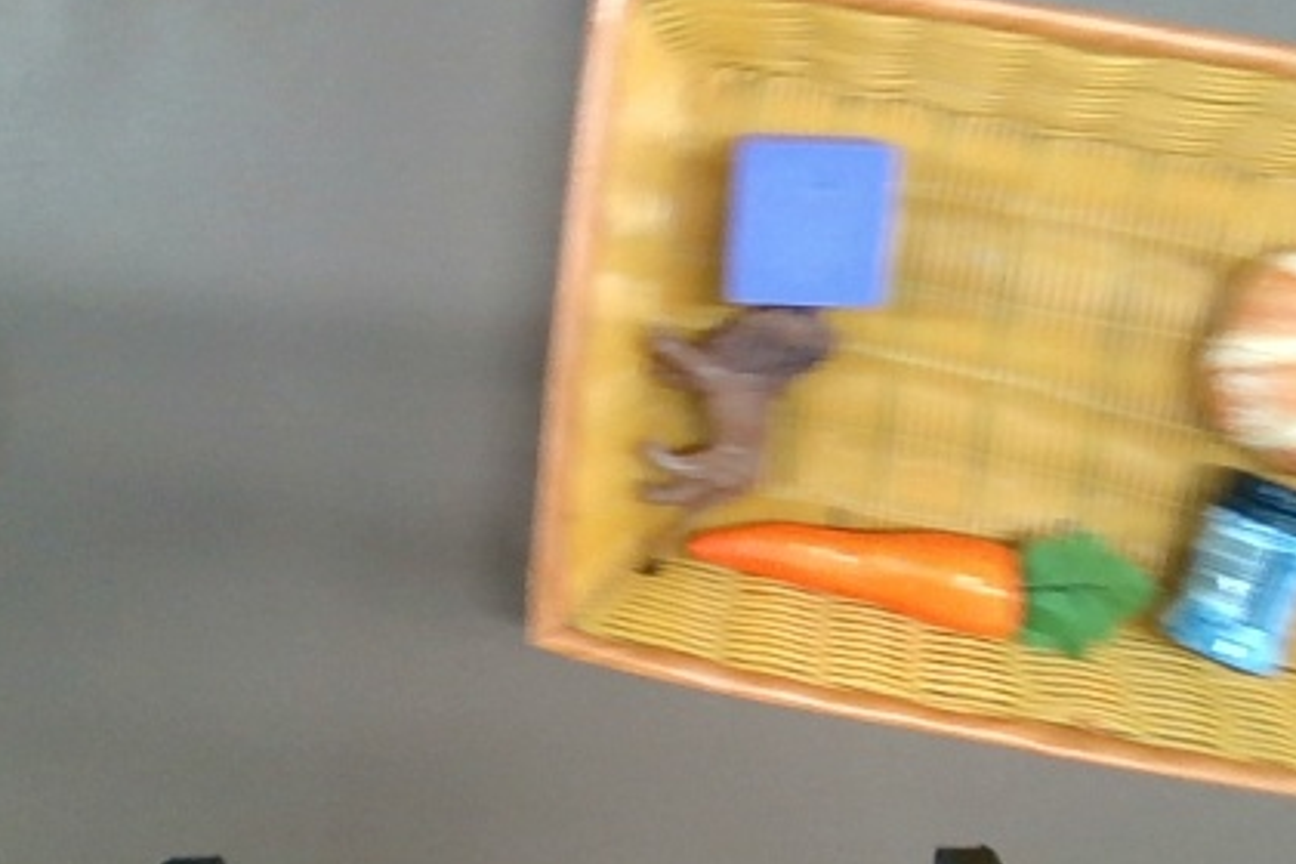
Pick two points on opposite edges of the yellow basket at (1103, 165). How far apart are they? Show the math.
True size ≈ 28.5 cm
Opposite edges: (1013, 741), (1130, 22)
Size in the image = √((1130 − 1013)² + (741 − 22)²) = 728 px
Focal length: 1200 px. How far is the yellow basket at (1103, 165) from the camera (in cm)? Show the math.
Distance from the camera = focal length × true size ÷ size in the image = 1200 × 28.5 ÷ 728 = 47.0 cm
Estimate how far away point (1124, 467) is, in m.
0.53
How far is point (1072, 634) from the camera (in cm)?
51.3
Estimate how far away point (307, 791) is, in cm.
58.2
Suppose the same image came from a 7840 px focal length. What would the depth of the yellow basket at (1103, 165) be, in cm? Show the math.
Distance from the camera = focal length × true size ÷ size in the image = 7840 × 28.5 ÷ 728 = 306.9 cm
